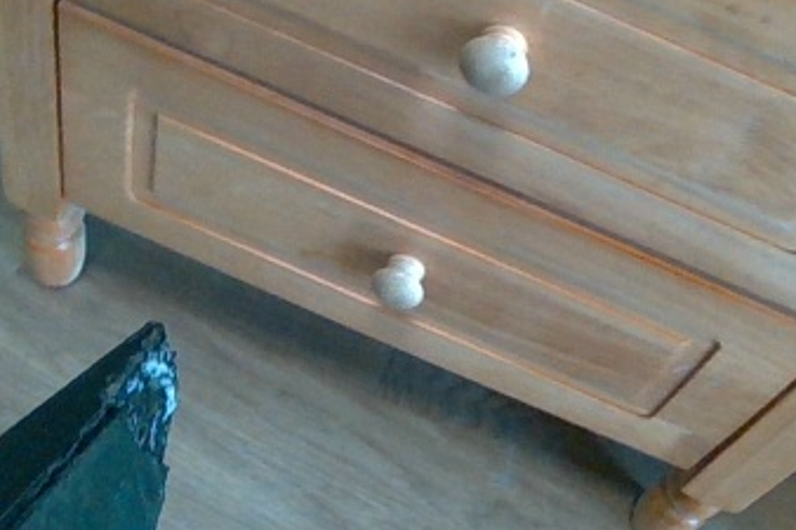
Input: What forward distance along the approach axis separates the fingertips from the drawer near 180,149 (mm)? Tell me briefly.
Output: About 310 millimeters, forward only.
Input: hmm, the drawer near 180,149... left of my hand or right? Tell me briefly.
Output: Left, no doubt.
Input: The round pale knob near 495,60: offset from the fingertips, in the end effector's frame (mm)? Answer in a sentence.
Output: It's 1 millimeter right, 74 millimeters down and 226 millimeters forward.
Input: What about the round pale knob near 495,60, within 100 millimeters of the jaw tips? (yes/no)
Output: No.
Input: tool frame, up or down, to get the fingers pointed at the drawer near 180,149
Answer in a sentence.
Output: In the gripper's frame, the vertical direction toward the drawer near 180,149 is down.
